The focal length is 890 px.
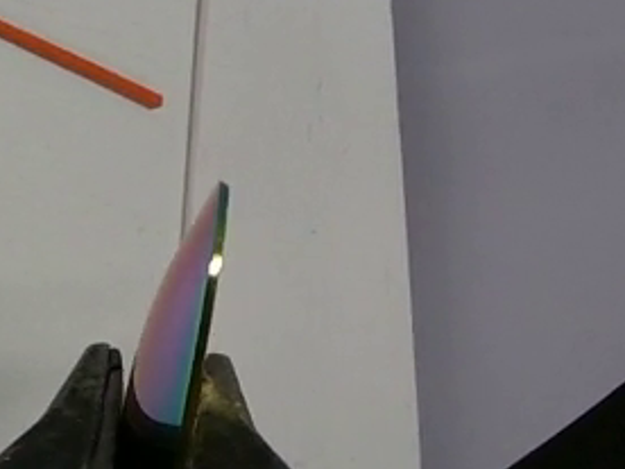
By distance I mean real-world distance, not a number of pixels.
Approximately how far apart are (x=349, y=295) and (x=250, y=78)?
0.20m

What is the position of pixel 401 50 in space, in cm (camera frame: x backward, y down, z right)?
(-87.4, -17.5, 8.3)

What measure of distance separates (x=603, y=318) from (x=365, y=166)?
0.25 meters

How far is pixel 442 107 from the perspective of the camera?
858 mm

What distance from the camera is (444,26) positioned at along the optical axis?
2.815 ft

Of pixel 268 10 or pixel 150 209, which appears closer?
pixel 150 209

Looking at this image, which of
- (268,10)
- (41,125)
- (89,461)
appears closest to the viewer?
(89,461)

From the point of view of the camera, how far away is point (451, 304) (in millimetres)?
852

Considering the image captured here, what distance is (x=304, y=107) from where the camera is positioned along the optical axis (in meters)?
0.64

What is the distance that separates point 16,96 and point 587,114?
56.5cm

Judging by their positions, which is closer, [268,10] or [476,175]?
[268,10]

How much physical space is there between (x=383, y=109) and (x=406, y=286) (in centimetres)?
15.5

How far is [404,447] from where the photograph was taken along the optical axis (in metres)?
0.76

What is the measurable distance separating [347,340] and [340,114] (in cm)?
17.3

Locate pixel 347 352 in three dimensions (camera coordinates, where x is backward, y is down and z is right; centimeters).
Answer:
(-67.1, 8.8, 2.5)

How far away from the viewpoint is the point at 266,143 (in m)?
0.58

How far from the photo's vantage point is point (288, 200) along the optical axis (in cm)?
60.2

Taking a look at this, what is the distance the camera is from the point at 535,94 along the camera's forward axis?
32.45 inches

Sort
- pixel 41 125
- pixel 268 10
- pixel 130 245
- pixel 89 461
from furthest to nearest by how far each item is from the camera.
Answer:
pixel 268 10 → pixel 130 245 → pixel 41 125 → pixel 89 461

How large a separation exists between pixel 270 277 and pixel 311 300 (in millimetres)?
62

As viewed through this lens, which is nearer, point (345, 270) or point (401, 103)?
point (345, 270)

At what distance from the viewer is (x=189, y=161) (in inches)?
19.44

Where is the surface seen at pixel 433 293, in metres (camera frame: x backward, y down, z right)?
(-0.859, 0.056, 0.112)
